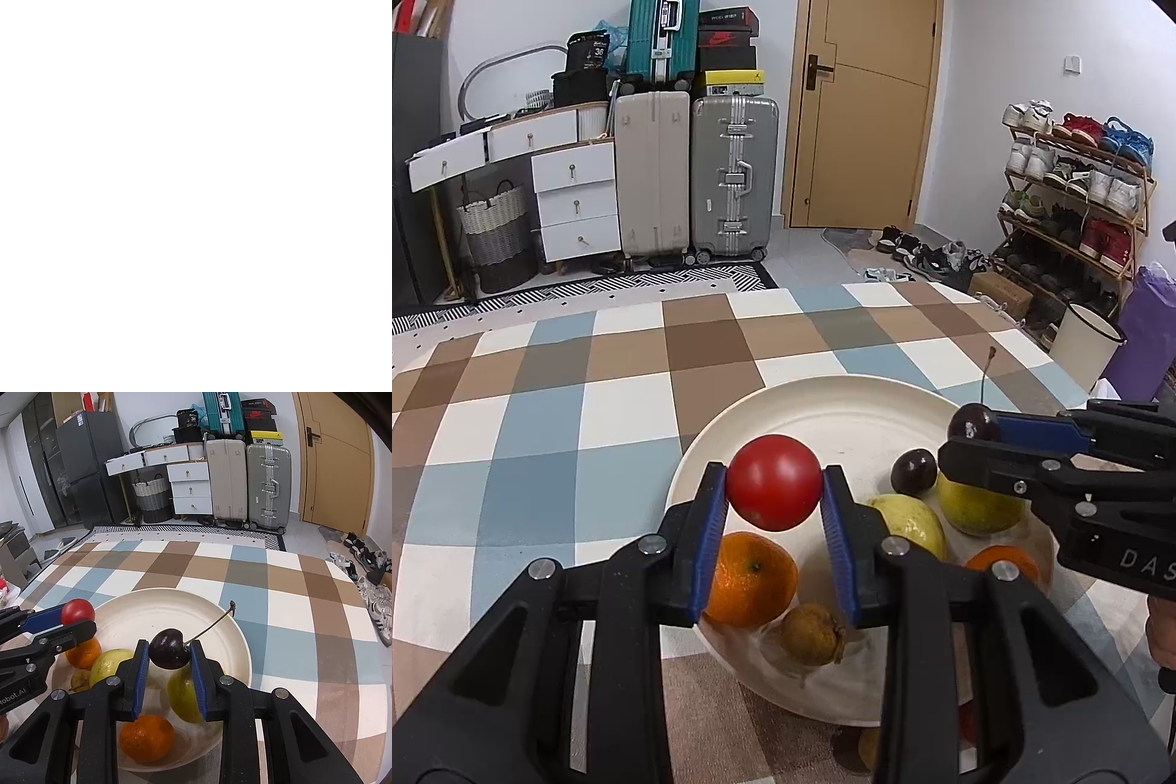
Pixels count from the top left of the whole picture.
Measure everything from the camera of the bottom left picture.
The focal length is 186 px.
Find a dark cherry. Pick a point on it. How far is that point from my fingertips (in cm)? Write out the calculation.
Where the fingertips would meet: pixel (170, 652), depth ≈ 12.9 cm
Dark cherry: pixel (168, 652), depth ≈ 11.9 cm
Ahead = object depth - fingertip depth = 11.9 - 12.9 = -1.0 cm
Right of the fingertips ≈ -0.1 cm
Down from the fingertips ≈ -0.2 cm
Total distance = sqrt(ahead^2 + right^2 + down^2) = sqrt((-1.0)^2 + (-0.1)^2 + (-0.2)^2) = 1.0 cm
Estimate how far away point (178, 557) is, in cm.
35.1
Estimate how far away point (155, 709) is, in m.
0.158
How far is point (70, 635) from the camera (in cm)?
12.4
